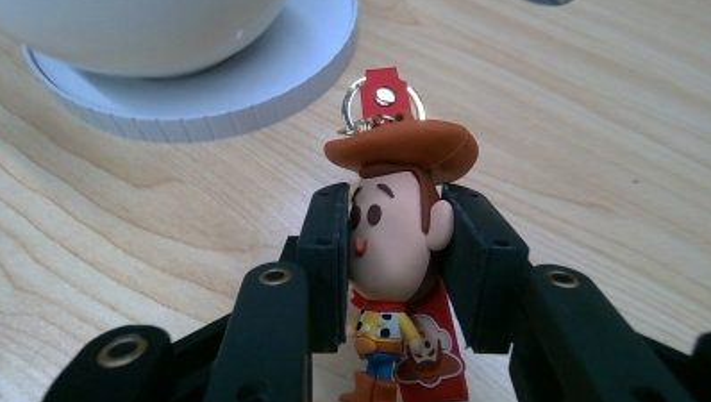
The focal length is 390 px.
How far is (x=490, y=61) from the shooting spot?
0.698 feet

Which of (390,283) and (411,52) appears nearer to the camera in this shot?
(390,283)

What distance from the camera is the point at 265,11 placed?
0.504 ft

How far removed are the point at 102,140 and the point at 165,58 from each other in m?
0.06

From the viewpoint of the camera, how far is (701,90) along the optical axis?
0.684ft

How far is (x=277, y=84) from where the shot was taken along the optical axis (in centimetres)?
17.9

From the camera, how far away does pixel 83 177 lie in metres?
0.17

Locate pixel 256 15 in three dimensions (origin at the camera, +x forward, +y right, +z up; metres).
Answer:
(0.150, -0.038, 0.072)

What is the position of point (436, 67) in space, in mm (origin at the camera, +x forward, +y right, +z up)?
(209, 44, 72)

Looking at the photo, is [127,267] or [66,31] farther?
[127,267]

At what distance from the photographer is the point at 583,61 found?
0.711 ft

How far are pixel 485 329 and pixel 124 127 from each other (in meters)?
0.17

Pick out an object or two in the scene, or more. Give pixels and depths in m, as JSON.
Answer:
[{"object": "keychain", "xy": [392, 258], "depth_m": 0.089}]

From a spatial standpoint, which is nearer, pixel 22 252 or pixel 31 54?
pixel 22 252

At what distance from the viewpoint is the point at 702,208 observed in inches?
6.69

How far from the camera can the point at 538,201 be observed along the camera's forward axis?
0.551 feet

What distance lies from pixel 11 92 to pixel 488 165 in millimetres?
230

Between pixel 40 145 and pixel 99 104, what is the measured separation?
0.03 metres
